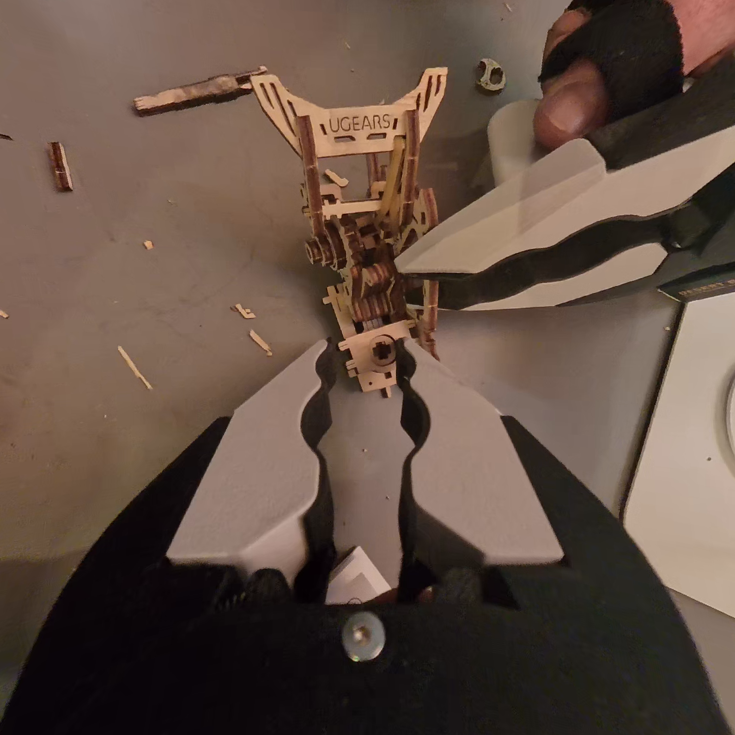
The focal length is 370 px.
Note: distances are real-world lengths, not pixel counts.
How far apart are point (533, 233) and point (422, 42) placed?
0.502 feet

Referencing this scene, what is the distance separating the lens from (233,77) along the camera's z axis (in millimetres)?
167

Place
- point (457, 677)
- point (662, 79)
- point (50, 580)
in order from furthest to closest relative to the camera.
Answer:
point (50, 580) > point (662, 79) > point (457, 677)

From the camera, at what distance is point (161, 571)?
0.194 ft

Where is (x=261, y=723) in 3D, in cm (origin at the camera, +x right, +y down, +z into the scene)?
(-1.2, 4.0, 4.1)

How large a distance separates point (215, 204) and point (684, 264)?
0.199 metres

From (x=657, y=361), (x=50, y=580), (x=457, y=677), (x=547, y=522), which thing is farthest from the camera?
(x=657, y=361)

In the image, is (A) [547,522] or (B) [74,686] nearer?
(B) [74,686]

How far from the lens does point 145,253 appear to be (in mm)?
155

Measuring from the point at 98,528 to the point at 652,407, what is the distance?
0.273m

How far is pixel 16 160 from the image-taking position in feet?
0.482

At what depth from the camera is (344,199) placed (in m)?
0.179

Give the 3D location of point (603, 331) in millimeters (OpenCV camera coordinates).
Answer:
(130, -20, 206)

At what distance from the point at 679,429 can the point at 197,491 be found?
0.808 ft

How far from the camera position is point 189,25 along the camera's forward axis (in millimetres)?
170

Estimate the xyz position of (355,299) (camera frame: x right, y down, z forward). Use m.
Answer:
(-0.005, -0.028, 0.153)

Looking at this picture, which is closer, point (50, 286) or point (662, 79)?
point (662, 79)

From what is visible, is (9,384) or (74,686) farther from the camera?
(9,384)

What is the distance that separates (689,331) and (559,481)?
20.7cm

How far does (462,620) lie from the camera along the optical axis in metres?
0.050

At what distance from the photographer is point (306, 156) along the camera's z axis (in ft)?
0.385

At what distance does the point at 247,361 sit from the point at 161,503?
9.4 centimetres

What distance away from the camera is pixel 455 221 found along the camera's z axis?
122 mm
